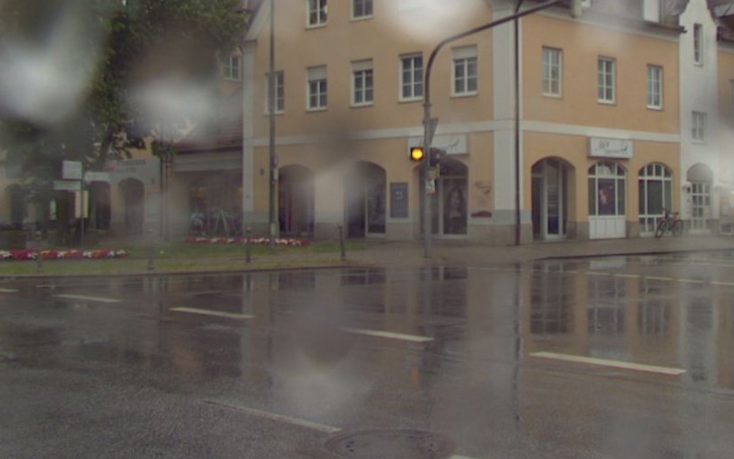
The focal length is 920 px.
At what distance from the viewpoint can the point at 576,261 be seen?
2693 cm

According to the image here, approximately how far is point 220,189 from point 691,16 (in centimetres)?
2210

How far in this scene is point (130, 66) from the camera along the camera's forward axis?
94.2ft

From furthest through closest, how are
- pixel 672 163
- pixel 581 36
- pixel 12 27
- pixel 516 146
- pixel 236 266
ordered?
pixel 672 163 → pixel 581 36 → pixel 516 146 → pixel 12 27 → pixel 236 266

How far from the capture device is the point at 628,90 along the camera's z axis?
33.3 metres

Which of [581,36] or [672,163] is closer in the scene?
[581,36]

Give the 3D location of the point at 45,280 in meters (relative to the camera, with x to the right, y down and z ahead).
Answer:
(-7.30, 1.11, 21.30)

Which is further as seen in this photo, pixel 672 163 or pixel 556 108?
pixel 672 163

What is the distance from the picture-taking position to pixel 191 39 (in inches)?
1325

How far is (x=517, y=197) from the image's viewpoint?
2949cm

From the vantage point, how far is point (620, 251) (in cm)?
2990

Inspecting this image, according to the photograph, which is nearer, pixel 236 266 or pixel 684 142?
pixel 236 266

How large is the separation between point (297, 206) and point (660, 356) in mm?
15730

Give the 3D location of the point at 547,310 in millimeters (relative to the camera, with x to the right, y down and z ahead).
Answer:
(6414, 2790, 32309)

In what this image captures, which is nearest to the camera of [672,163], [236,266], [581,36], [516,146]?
[236,266]

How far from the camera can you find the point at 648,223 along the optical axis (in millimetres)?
34104

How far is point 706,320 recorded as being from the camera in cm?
3661

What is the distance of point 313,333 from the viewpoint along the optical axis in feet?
115

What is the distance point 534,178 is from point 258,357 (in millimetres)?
13146

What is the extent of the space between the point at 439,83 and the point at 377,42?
3.22m

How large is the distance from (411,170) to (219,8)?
8.46 meters

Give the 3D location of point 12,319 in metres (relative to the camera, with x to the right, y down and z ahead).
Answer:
(-4.57, 1.13, 12.13)

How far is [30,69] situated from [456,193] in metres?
14.7
